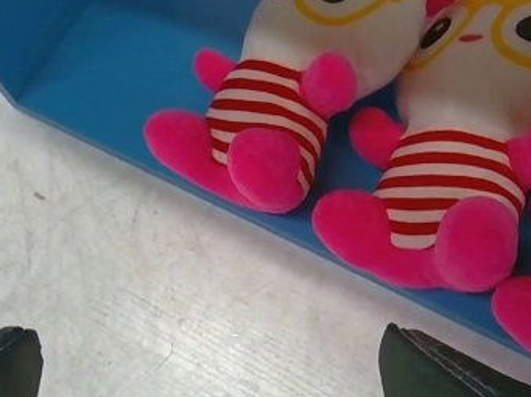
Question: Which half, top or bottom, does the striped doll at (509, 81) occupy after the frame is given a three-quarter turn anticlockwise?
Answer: bottom

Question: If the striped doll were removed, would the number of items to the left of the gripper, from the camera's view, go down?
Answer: no

